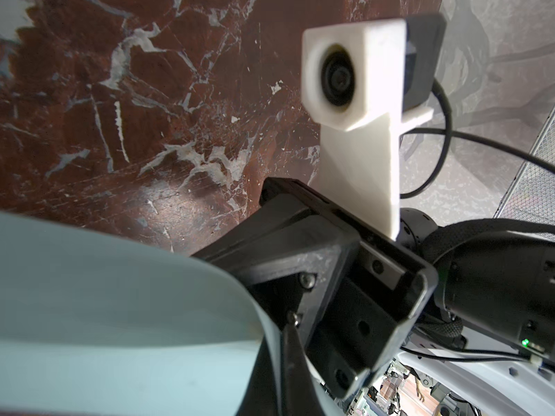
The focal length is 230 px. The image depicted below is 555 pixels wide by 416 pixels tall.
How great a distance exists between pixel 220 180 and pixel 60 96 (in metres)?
0.105

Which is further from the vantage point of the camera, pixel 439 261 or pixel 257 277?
pixel 439 261

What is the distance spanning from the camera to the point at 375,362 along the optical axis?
100mm

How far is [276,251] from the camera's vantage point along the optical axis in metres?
0.092

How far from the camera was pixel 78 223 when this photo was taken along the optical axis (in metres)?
0.136

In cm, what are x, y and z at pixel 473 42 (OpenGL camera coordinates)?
(39.1, 30.9, -45.6)

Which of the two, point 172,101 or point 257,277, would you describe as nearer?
point 257,277

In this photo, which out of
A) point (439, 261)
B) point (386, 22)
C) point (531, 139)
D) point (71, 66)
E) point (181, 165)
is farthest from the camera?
point (531, 139)

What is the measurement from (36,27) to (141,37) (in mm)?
42

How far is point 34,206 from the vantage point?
4.73 inches

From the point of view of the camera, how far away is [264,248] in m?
0.094

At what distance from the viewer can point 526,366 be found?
0.599 feet

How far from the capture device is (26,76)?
10.3 cm

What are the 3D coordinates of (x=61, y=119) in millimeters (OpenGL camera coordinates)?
(-106, 41, -116)

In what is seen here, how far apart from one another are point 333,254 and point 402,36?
7.5 cm

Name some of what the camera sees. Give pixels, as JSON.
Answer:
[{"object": "envelope", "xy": [94, 305]}]

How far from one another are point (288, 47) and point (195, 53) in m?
0.088

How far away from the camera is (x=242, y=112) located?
19.0cm
